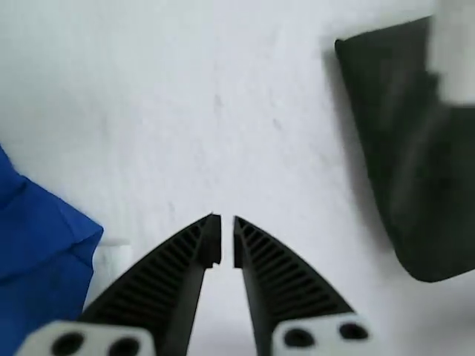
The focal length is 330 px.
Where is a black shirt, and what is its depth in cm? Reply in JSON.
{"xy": [404, 148], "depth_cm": 21.4}
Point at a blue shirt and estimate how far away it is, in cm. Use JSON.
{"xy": [37, 253], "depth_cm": 21.7}
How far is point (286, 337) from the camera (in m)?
0.07
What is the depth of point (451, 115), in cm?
20.8
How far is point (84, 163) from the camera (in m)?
0.23
